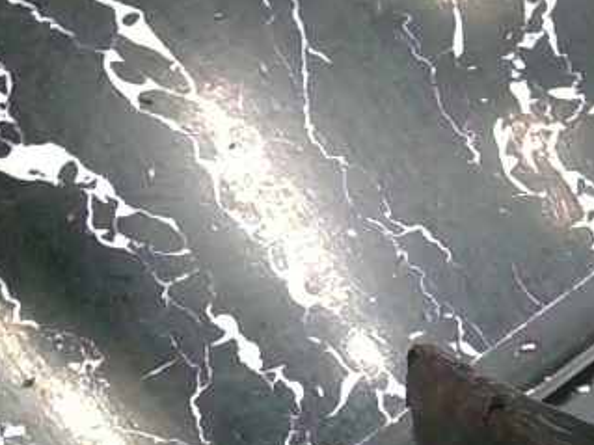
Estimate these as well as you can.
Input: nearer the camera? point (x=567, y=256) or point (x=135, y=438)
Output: Point (x=135, y=438).
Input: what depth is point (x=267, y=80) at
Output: 29 cm.
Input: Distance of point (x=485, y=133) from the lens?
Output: 32 cm.
